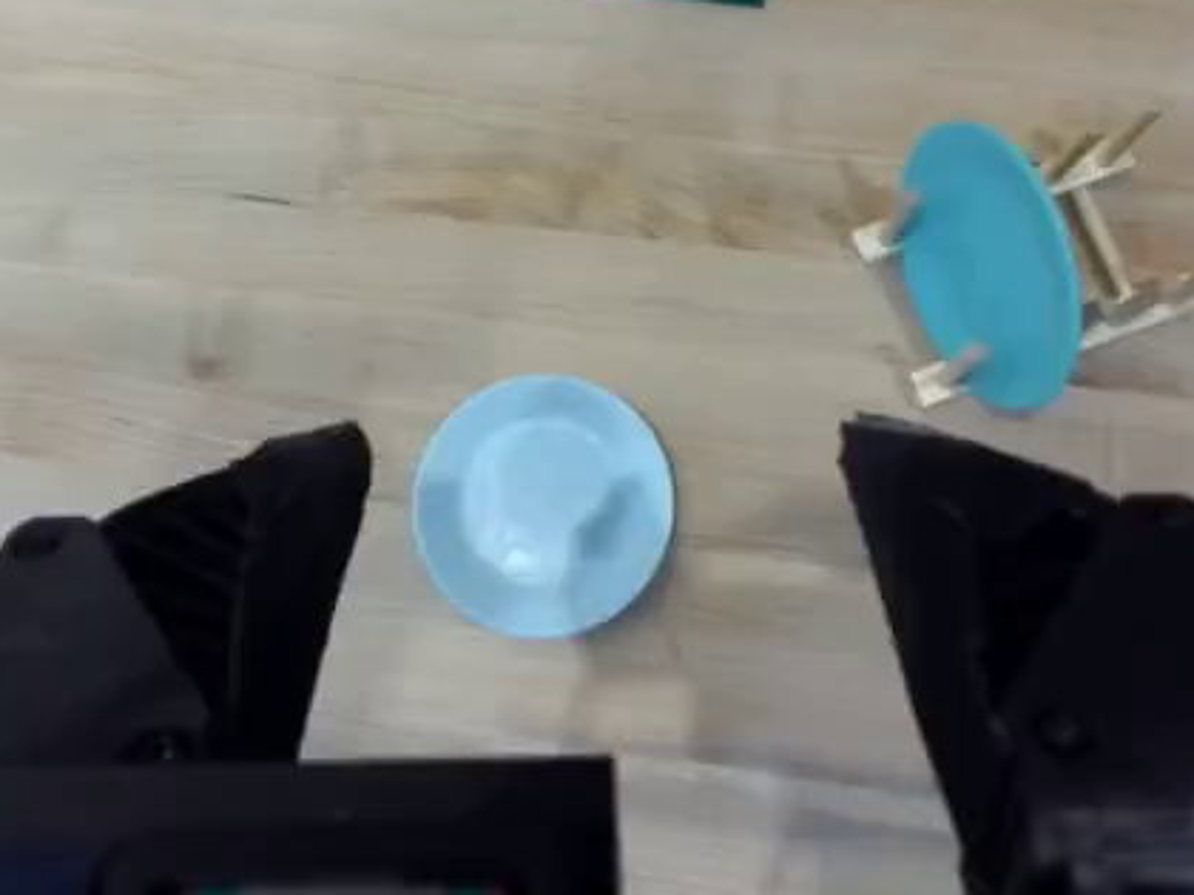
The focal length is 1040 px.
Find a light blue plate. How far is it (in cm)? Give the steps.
Pixel: (544, 481)
Endpoints: (413, 505), (672, 505)
Span in pixels = 672 - 413 = 259 px
True span ≈ 11.4 cm
Depth = focal length * true span / span in pixels = 1040 * 11.4 / 259 = 45.8 cm
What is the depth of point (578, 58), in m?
0.496
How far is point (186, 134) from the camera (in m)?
0.506
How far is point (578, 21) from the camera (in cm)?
49.9
